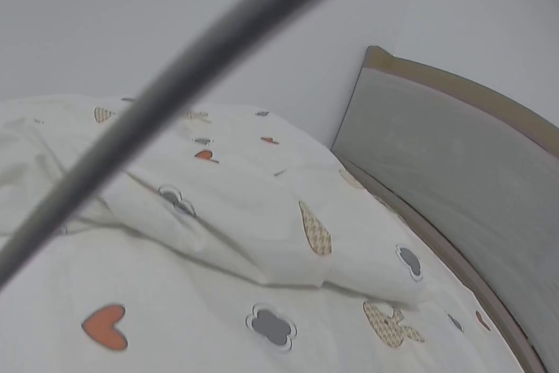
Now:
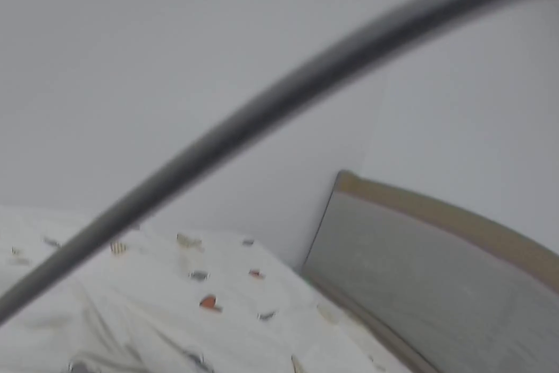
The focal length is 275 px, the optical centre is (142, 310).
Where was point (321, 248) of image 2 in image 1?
[350, 130]
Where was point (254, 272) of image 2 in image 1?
[266, 139]
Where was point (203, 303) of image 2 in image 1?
[197, 155]
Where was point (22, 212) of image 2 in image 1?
[4, 103]
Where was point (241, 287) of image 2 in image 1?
[250, 152]
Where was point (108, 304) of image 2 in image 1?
[68, 147]
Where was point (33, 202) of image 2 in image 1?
[17, 92]
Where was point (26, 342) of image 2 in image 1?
out of view
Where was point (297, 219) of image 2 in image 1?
[322, 96]
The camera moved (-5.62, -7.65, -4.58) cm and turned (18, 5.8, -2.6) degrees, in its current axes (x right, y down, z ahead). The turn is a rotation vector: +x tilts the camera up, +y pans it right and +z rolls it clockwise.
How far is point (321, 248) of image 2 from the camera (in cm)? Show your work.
In image 1: (350, 130)
Lens distortion: too large to triangulate
Depth ≈ 89.8 cm
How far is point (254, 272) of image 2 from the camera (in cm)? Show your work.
In image 1: (266, 139)
Lens distortion: too large to triangulate
Depth ≈ 61.3 cm
